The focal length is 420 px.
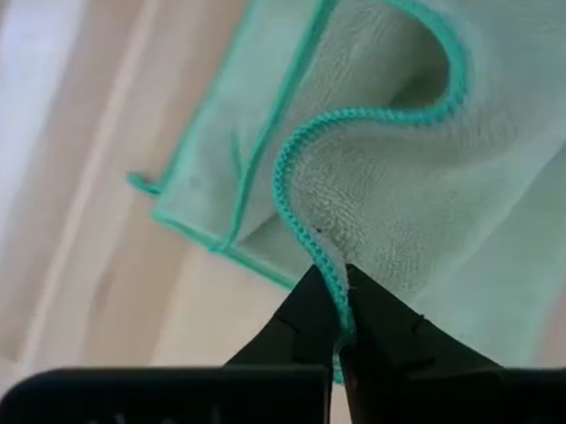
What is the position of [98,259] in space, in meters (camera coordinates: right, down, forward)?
(-0.120, 0.031, 0.275)

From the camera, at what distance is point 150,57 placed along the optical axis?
28.5cm

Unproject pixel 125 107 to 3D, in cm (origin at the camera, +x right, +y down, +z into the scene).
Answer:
(-10.5, -7.0, 28.5)

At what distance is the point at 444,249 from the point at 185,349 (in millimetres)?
165

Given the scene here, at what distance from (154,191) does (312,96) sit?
5.37 inches

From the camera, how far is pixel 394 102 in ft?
0.573

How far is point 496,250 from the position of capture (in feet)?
0.689

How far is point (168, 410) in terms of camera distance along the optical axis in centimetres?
3.6

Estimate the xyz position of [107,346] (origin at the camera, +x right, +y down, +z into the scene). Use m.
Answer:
(-0.110, 0.085, 0.265)

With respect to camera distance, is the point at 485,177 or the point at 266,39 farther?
the point at 266,39

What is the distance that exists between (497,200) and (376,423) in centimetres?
11.9

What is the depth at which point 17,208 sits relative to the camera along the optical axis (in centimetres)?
30.0

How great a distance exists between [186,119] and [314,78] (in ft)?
0.395

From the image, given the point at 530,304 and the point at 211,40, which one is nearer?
the point at 530,304

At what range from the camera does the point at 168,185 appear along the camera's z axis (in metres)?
0.257

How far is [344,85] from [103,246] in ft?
0.624

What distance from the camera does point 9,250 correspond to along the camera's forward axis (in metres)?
0.297

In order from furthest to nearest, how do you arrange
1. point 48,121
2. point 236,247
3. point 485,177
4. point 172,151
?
1. point 48,121
2. point 172,151
3. point 236,247
4. point 485,177

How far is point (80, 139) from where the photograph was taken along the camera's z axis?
0.958 ft

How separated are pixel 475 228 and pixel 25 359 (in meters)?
0.289

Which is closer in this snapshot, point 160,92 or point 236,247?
point 236,247

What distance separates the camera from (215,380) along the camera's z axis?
3.5 centimetres

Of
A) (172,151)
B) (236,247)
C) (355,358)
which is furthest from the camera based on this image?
(172,151)
